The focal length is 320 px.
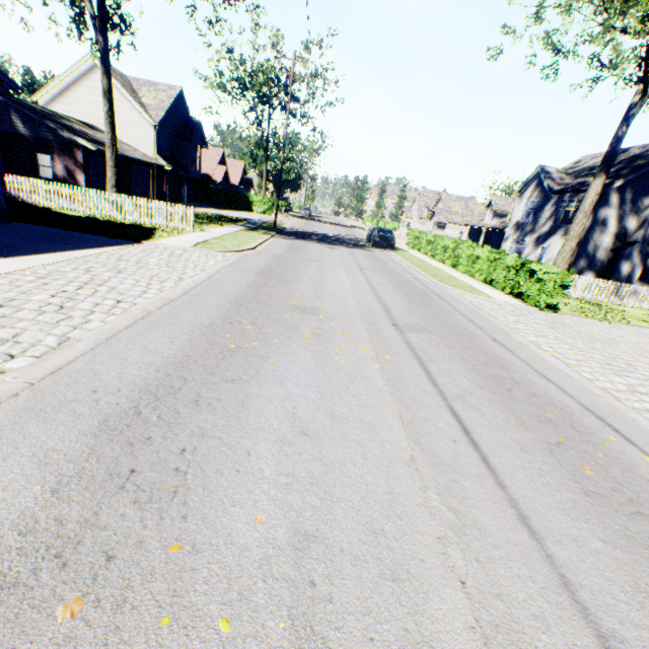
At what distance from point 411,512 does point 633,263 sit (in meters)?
31.4

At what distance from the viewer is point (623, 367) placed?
8031mm

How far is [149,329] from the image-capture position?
5.61 metres

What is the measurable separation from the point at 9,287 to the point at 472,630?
8587 millimetres

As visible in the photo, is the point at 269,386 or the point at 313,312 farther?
the point at 313,312

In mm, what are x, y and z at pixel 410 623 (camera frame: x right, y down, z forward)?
(575, 2004, 2178)

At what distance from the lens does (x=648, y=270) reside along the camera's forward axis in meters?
25.1

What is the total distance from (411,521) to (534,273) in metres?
14.0

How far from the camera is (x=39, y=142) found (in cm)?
2170

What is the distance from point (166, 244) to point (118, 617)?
41.3 feet

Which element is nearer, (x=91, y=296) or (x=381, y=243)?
(x=91, y=296)

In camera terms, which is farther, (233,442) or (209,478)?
(233,442)

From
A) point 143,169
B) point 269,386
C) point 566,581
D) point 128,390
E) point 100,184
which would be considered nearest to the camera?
point 566,581

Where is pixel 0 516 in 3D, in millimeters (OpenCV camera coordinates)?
(-2352, 1395, 2355)

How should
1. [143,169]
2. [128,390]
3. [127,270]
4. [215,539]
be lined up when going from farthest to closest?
[143,169] → [127,270] → [128,390] → [215,539]

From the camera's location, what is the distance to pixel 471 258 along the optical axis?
1923 centimetres

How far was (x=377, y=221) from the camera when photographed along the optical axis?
181ft

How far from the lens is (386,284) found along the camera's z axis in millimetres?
13039

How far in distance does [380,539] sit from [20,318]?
6052 millimetres

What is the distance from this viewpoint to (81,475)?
2.78 meters

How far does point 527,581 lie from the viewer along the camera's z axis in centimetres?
258

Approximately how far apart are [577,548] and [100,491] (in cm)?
421

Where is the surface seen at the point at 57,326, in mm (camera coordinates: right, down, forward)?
(-4217, 24, 5121)
